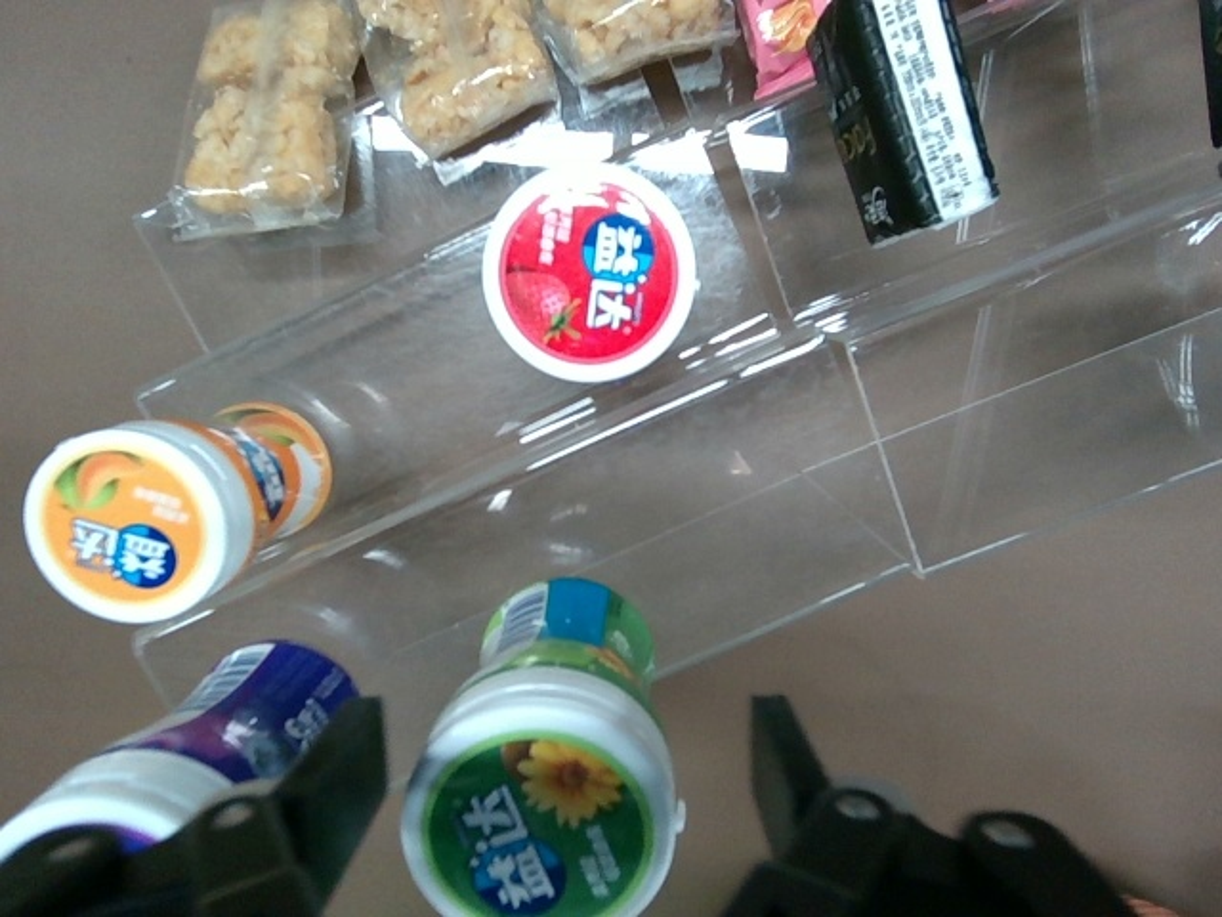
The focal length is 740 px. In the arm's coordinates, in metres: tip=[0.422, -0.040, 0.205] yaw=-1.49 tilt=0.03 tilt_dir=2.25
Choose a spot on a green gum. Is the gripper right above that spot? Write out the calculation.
Green gum: pixel (545, 812)
Going straight down, the gripper lands at: (573, 712)
Error right in the picture ~ -0.005 m
Error up in the picture ~ -0.014 m
Picture right, in the arm's axes = (cos(yaw), sin(yaw)) = (cos(-1.49), sin(-1.49)) = (0.081, -0.997)
Picture up, in the arm's axes = (-sin(yaw), cos(yaw)) = (0.997, 0.081)
Move = error right * picture right + error up * picture up = -0.005 * (0.081, -0.997) + (-0.014) * (0.997, 0.081) = (-0.014, 0.004) m
Goal = tip + move = (0.422, -0.040) + (-0.014, 0.004) = (0.408, -0.036) m
Length of the move = sqrt((-0.014)**2 + 0.004**2) = 0.015 m
Lined up (within 0.02 m)? 0.015 < 0.02, so yes
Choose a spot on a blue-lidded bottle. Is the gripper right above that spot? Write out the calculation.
Blue-lidded bottle: pixel (170, 765)
Going straight down, the gripper lands at: (573, 712)
Error right in the picture ~ -0.086 m
Error up in the picture ~ -0.010 m
Picture right, in the arm's axes = (cos(yaw), sin(yaw)) = (cos(-1.49), sin(-1.49)) = (0.081, -0.997)
Picture up, in the arm's axes = (-sin(yaw), cos(yaw)) = (0.997, 0.081)
Move = error right * picture right + error up * picture up = -0.086 * (0.081, -0.997) + (-0.010) * (0.997, 0.081) = (-0.017, 0.085) m
Goal = tip + move = (0.422, -0.040) + (-0.017, 0.085) = (0.405, 0.045) m
Length of the move = sqrt((-0.017)**2 + 0.085**2) = 0.087 m
Lined up (within 0.02 m)? 0.087 >= 0.02, so no
